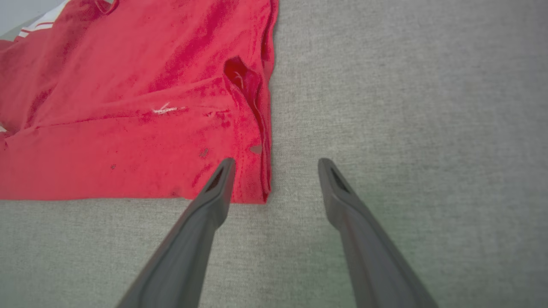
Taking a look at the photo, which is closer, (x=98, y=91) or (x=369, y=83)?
(x=369, y=83)

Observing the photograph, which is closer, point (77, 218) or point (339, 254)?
point (339, 254)

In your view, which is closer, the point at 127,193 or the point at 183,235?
the point at 183,235

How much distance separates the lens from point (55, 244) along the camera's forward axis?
16.3 centimetres

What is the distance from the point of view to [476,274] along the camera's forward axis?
9.8 centimetres

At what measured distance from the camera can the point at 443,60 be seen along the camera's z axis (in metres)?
0.128

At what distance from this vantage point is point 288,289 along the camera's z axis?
0.116 meters

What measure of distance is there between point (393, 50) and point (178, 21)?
0.623ft

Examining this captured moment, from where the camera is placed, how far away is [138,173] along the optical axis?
154mm

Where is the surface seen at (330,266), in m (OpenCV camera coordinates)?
(0.031, 0.063, 0.113)

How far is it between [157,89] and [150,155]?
0.185 ft

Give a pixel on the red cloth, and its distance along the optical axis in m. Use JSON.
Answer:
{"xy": [107, 128], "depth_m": 0.173}

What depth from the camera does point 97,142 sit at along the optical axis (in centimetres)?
17.1

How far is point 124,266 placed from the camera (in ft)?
0.468

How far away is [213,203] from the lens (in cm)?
7.9

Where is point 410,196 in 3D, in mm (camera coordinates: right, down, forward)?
(75, 24, 113)

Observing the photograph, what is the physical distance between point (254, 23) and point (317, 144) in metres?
0.114

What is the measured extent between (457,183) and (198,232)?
0.426 feet
